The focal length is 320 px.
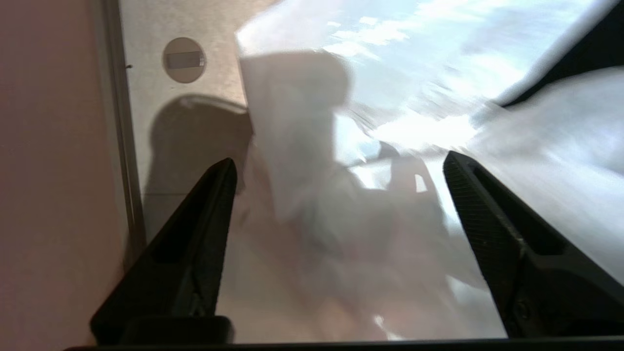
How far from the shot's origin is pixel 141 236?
47.2 cm

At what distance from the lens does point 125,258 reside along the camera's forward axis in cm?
44.9

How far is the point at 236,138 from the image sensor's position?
454 mm
